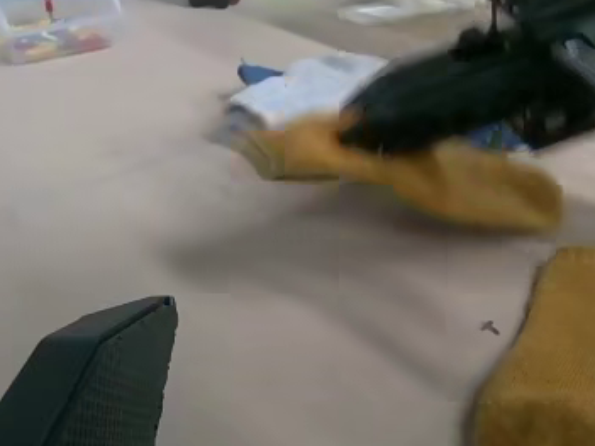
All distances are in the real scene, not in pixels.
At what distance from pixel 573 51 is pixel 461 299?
0.100 meters

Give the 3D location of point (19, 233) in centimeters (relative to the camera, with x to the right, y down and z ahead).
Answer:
(-12.2, 0.5, 30.4)

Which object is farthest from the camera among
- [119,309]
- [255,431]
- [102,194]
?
[102,194]

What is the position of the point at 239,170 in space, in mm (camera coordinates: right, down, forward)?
(-30, -27, 363)

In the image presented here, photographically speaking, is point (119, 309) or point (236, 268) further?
point (236, 268)

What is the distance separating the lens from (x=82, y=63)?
1.716ft

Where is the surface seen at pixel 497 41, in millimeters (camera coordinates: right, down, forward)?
(79, -71, 265)

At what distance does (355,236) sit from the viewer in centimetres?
29.9

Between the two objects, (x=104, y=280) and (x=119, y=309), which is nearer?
(x=119, y=309)

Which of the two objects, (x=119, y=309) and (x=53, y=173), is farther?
(x=53, y=173)

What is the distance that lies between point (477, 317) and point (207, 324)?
101 millimetres

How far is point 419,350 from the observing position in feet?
0.767

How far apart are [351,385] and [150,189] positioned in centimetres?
17.0

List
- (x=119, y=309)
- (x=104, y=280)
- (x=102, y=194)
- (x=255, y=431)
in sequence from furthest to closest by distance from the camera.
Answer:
(x=102, y=194), (x=104, y=280), (x=255, y=431), (x=119, y=309)

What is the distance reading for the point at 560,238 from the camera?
30.1 centimetres

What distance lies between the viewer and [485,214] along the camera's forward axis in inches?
11.94

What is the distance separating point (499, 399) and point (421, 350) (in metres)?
0.044

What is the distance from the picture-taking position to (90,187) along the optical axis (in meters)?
0.345

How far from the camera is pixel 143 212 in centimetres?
32.1

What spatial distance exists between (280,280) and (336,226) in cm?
5.0

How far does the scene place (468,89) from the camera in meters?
0.258

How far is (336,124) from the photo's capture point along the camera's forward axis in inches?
12.17
